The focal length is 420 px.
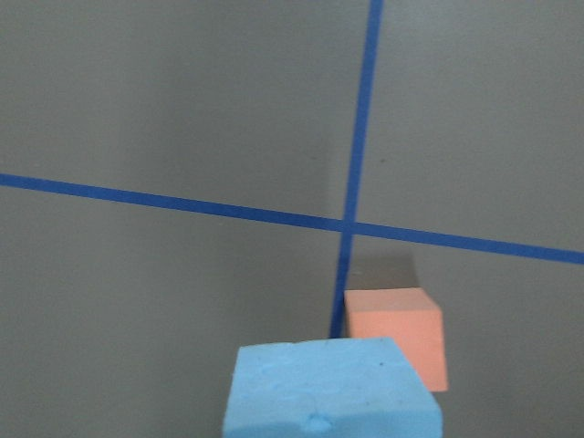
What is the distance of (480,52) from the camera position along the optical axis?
319 mm

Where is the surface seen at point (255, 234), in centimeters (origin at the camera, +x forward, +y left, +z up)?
(34.6, 3.1, -1.4)

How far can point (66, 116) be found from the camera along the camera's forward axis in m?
0.34

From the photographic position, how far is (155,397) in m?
0.37

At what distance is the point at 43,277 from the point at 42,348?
0.06 m

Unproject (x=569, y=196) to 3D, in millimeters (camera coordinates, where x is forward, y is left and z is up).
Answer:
(327, -216, 16)

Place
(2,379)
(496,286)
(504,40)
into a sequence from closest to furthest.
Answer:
1. (504,40)
2. (496,286)
3. (2,379)

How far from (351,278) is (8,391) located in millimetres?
324

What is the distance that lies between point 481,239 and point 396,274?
0.07 meters

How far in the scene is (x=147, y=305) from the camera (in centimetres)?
35.9

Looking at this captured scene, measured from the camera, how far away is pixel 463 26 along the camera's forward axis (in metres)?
0.32

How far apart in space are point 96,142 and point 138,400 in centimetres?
22.5

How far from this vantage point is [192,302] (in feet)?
1.17

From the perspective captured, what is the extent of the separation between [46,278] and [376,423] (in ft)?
1.09

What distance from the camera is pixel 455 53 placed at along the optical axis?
1.052ft

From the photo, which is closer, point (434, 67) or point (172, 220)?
point (434, 67)

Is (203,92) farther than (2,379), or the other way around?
(2,379)

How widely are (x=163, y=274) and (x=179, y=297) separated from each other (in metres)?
0.02

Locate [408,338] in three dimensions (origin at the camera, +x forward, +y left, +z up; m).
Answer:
(0.286, -0.079, -0.082)

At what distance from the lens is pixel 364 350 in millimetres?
166

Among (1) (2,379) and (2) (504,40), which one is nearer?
(2) (504,40)

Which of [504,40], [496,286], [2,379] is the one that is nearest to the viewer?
[504,40]

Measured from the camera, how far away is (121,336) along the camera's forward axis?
364 mm
